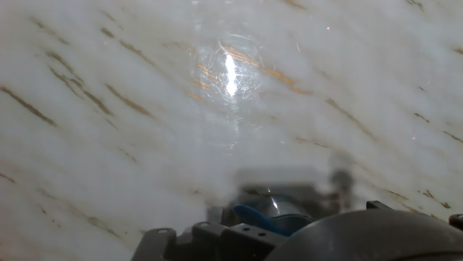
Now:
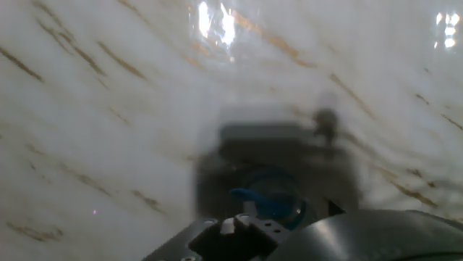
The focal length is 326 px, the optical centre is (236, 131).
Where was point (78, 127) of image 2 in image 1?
[87, 167]
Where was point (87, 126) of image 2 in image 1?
[96, 166]
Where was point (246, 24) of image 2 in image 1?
[243, 58]
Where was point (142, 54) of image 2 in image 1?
[148, 93]
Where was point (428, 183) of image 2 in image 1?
[442, 204]
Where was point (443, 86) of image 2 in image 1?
[441, 104]
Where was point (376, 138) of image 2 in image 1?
[382, 159]
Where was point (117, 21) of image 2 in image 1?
[124, 65]
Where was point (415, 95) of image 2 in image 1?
[415, 114]
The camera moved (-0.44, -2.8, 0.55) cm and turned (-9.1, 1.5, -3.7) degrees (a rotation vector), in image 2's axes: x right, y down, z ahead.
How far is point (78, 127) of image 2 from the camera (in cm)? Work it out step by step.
Match in image 1: (87, 167)
Lens distortion: small
Corrected for the turn = (87, 167) rotated by (9.1, -1.5, 3.7) degrees = (77, 105)
Shift in y = 105 - 127 = -22 px
Pixels from centre = 105 - 131 = -26 px
Depth = (focal length · move down - pixels from centre · move ahead) / shift = (326 · (-2.8) - (-26) · 0.55) / (-22) = (-912.8 - (-14.3)) / (-22) = -898.5 / (-22) = 40.8 cm
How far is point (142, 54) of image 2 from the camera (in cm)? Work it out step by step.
Match in image 1: (148, 93)
Lens distortion: small
Corrected for the turn = (148, 93) rotated by (9.1, -1.5, 3.7) degrees = (140, 32)
Shift in y = 32 - 54 = -22 px
Pixels from centre = 32 - 131 = -99 px
Depth = (focal length · move down - pixels from centre · move ahead) / shift = (326 · (-2.8) - (-99) · 0.55) / (-22) = (-912.8 - (-54.45)) / (-22) = -858.35 / (-22) = 39.0 cm
